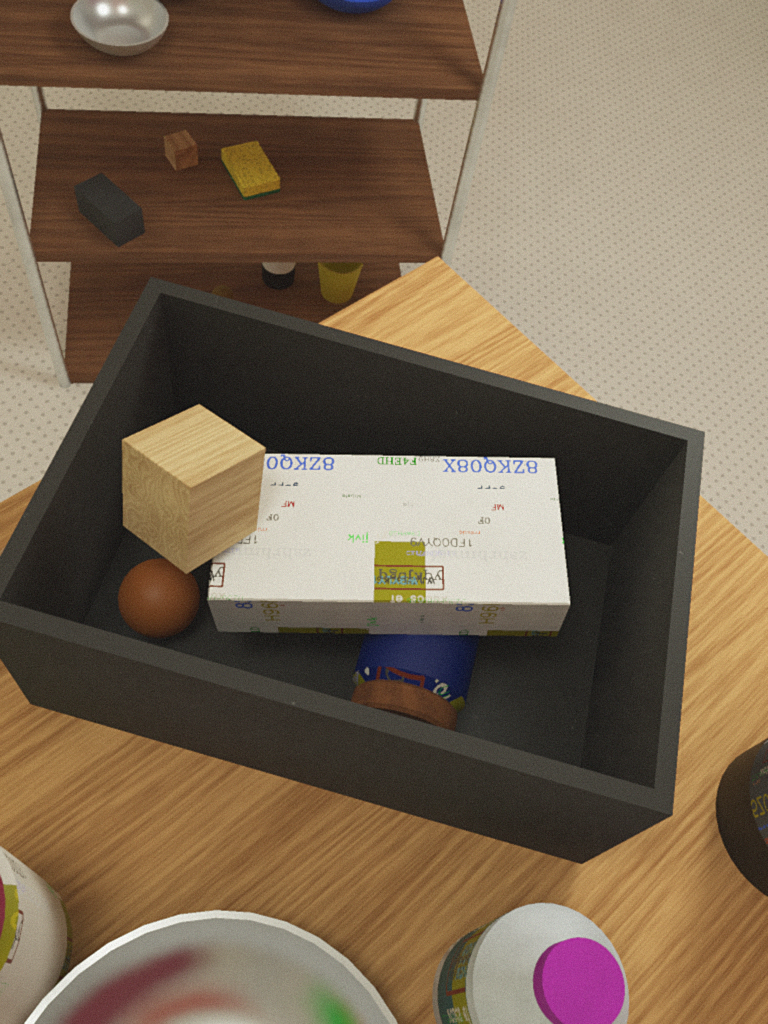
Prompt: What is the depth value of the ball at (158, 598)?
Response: The depth is 0.474 metres.

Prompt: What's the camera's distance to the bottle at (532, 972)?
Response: The camera is 0.339 metres from the bottle at (532, 972).

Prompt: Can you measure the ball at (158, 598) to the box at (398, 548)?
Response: 0.130 metres

